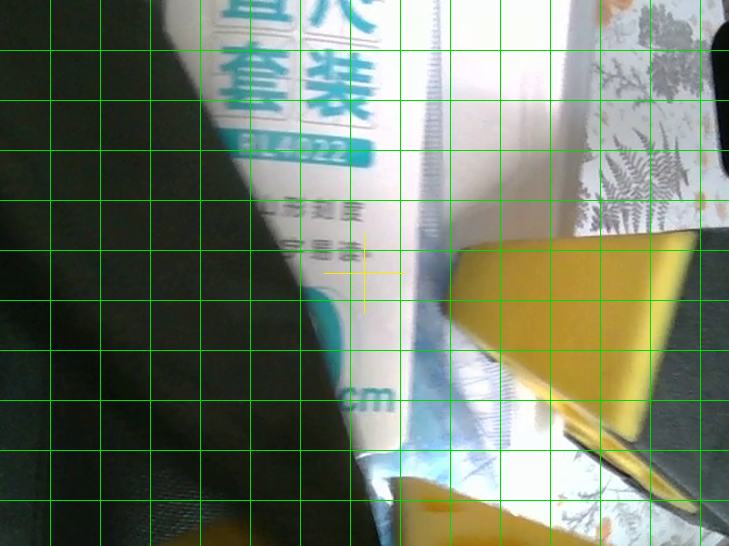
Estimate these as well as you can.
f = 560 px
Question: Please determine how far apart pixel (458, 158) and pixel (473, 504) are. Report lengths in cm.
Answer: About 6.0cm, straight-line.

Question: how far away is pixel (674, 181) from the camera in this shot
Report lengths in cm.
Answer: 52.9cm from the camera.

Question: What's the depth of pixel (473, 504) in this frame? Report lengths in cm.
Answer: Estimated at 7.7cm.

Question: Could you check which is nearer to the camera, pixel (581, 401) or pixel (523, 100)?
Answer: Pixel (581, 401) is nearer the lens.

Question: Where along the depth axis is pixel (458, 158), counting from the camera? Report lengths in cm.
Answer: Looks like 10.4cm.

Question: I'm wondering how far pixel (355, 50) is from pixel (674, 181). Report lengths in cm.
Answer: Somewhere around 52.5cm.

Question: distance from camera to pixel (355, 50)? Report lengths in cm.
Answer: About 9.8cm.

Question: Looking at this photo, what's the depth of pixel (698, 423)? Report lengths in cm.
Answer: It's roughly 8.7cm from the lens.

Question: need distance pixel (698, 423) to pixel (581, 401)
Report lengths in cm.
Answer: I'd say 1.9cm.

